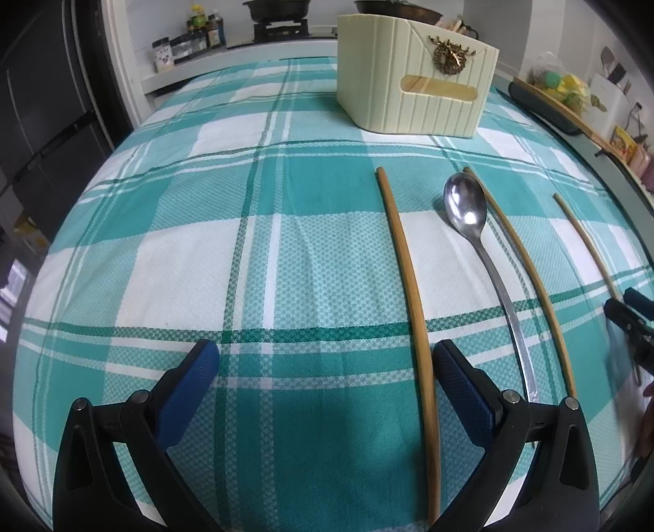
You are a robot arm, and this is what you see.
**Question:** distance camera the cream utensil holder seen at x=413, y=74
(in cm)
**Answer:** ~16.6 centimetres.

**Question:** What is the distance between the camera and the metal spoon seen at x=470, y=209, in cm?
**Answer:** ~14.0 centimetres.

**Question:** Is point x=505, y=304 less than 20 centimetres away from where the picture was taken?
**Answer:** Yes.

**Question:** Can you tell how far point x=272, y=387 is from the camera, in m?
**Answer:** ~0.099 metres.

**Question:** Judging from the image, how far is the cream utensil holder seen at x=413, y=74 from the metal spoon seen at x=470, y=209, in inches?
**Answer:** ~5.5 inches.

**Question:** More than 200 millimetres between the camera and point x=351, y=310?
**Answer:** No.

